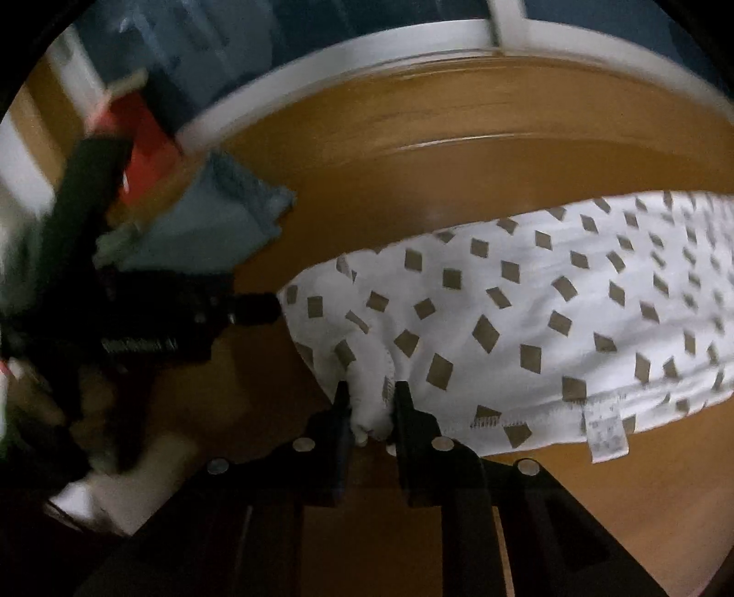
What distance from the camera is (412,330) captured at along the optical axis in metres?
0.176

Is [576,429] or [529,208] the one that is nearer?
[576,429]

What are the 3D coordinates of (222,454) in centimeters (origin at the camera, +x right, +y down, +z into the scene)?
(-12.0, 11.9, 19.2)

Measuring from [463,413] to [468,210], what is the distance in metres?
0.176

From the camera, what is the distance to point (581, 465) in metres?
0.106

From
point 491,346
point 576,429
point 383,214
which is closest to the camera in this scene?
point 576,429

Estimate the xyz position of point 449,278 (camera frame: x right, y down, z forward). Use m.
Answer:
(0.058, -0.023, 0.187)

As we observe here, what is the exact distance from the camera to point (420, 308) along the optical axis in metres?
0.183

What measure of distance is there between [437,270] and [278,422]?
15.9cm

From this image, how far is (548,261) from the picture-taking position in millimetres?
168

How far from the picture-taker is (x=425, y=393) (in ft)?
0.509

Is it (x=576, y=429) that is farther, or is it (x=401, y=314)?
(x=401, y=314)

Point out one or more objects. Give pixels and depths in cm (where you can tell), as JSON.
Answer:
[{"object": "white care label", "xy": [608, 434]}, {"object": "long white cotton garment", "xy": [528, 312], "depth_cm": 15.9}]

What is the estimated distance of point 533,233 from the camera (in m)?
0.179

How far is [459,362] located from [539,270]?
8.8 centimetres

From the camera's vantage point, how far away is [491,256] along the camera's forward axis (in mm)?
183

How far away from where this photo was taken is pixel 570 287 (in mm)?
155

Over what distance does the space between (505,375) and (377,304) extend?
0.096 meters
